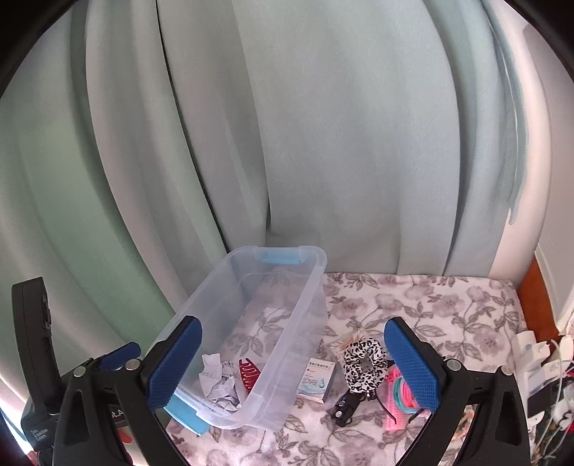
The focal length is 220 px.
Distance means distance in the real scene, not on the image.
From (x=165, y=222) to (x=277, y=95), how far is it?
0.955 feet

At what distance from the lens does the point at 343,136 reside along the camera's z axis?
30.0cm

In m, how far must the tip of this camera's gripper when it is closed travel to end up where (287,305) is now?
0.388

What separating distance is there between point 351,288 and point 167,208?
42.4 cm

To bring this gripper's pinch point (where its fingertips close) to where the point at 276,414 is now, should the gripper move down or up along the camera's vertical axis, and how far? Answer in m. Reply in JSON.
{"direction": "down", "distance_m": 0.194}

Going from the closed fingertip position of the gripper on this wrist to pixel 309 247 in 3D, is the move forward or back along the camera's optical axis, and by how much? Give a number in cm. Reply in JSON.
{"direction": "forward", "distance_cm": 25.0}

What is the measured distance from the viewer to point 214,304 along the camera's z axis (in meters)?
0.394

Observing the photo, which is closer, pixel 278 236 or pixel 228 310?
pixel 228 310

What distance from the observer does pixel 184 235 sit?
38.8cm

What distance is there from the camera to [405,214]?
0.347 metres

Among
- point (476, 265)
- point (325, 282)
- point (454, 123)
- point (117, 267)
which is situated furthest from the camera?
point (325, 282)

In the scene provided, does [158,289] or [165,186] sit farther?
[158,289]

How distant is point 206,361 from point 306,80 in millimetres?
474

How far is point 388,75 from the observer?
213 millimetres

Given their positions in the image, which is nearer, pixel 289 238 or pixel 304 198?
pixel 304 198

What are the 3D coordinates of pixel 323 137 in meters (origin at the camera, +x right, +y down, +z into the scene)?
(0.051, -0.178, 0.304)

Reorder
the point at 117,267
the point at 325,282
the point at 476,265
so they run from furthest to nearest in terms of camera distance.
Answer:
1. the point at 325,282
2. the point at 476,265
3. the point at 117,267

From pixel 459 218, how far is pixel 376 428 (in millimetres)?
379

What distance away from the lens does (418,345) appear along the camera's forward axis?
0.077 m

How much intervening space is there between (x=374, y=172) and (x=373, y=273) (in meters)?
0.245

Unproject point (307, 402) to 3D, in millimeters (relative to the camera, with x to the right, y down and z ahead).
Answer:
(27, 250, 306)

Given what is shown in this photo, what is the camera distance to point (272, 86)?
26.2 centimetres

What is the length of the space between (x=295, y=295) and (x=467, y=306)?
1.255 feet

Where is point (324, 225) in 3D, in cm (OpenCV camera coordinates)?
(6.6, -5.4, 43.2)

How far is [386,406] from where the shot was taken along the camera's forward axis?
25.7cm

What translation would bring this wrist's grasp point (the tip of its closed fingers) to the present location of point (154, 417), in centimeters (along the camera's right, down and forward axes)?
(-4.0, 1.0, -8.9)

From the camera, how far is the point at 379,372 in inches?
10.99
